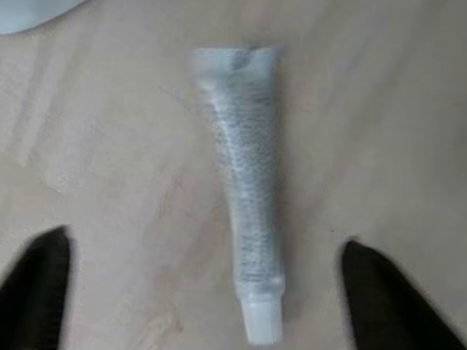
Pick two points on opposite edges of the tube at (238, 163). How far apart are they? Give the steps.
Physical span ~ 7.0 cm
Opposite edges: (235, 47), (243, 321)
Span in pixels = sqrt((243 - 235)**2 + (321 - 47)**2) = 274 px
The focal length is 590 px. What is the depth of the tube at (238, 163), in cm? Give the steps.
Distance = focal length * physical span / span in pixels = 590 * 7.0 / 274 = 15.1 cm
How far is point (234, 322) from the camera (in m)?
0.161
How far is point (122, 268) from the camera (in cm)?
16.5
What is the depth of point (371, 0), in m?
0.135
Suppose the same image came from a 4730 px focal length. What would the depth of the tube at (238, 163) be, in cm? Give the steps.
Distance = focal length * physical span / span in pixels = 4730 * 7.0 / 274 = 120.8 cm
